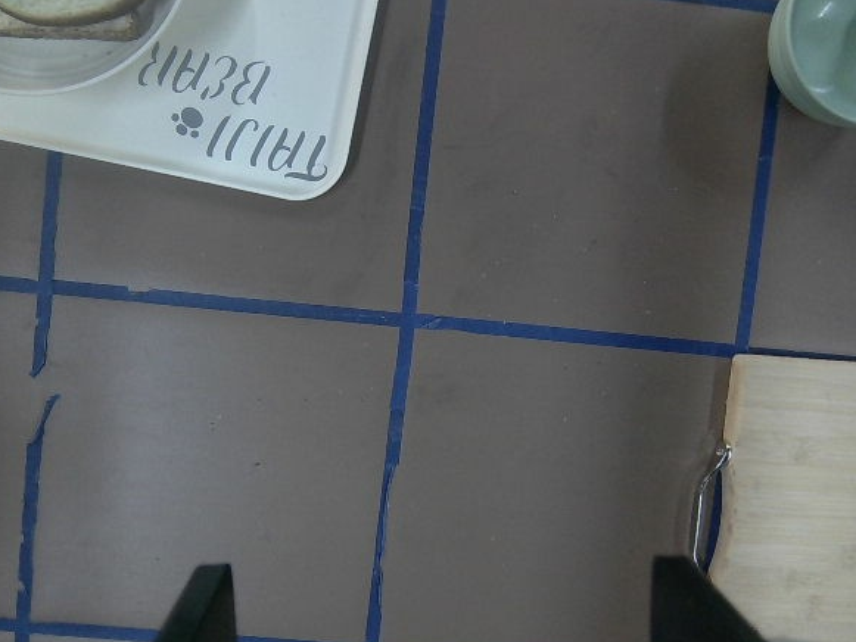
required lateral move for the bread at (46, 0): left
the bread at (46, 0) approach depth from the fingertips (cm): 27.0
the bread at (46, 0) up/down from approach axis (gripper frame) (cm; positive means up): 22.4
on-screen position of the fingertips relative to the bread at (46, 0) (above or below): below
